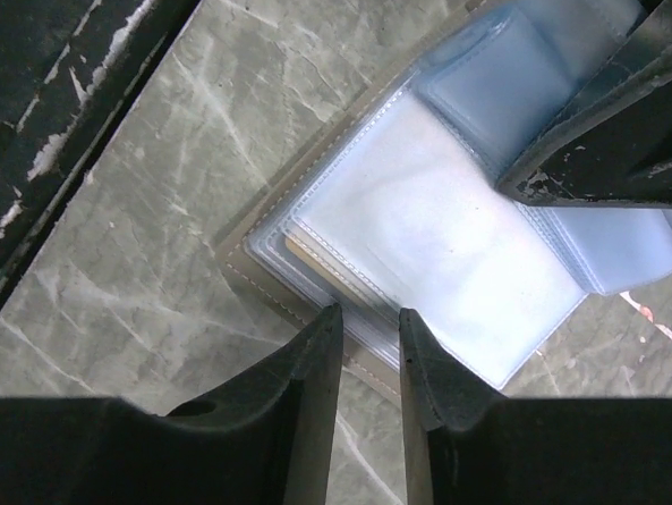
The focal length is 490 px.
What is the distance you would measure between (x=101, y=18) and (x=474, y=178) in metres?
0.106

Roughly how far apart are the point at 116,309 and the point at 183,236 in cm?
3.1

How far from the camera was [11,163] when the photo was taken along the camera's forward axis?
13.6 cm

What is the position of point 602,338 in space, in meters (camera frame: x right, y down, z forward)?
(0.104, 0.034, 0.181)

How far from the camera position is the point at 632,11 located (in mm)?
111

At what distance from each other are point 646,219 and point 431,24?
8.6 cm

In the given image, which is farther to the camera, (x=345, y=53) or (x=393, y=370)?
(x=393, y=370)

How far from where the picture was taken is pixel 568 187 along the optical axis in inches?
4.84

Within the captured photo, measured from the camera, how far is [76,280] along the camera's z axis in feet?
0.491

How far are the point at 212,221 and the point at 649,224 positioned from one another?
0.429ft

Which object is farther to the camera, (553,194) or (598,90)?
(553,194)

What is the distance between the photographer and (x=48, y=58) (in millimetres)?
129

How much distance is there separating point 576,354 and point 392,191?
10.4 cm

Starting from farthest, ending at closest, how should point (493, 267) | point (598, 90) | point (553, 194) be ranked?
point (493, 267) > point (553, 194) > point (598, 90)

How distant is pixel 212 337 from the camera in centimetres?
16.1

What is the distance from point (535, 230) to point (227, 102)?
9.9 centimetres

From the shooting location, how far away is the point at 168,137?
0.456 feet

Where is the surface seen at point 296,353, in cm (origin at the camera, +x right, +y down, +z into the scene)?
(-0.8, 2.1, 10.4)

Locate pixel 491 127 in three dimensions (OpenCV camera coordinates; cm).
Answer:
(4.3, -3.5, 13.4)

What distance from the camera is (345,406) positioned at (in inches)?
6.97

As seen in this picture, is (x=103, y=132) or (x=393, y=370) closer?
(x=103, y=132)

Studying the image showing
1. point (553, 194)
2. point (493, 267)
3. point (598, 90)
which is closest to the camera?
point (598, 90)

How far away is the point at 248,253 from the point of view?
14.9cm
